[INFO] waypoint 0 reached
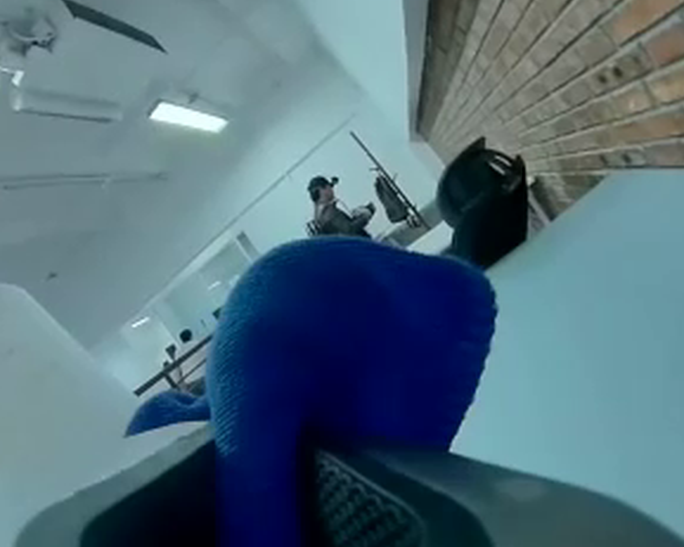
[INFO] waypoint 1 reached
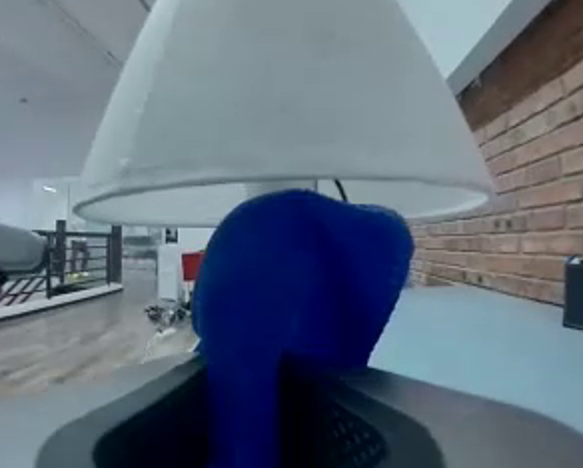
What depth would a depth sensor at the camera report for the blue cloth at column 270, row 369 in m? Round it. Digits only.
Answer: 0.1
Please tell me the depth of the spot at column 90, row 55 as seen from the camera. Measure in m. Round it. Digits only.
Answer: 3.0
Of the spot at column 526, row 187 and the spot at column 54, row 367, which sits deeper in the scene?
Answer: spot at column 54, row 367
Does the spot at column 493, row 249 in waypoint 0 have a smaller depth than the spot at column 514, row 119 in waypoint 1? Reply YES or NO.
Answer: NO
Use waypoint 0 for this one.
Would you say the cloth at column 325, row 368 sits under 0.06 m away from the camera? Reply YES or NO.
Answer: NO
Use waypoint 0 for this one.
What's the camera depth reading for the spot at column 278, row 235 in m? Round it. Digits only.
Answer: 4.9
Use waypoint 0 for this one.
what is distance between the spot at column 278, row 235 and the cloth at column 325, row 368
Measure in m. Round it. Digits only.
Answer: 5.0
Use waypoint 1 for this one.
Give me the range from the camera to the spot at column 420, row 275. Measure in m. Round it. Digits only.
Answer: 1.6
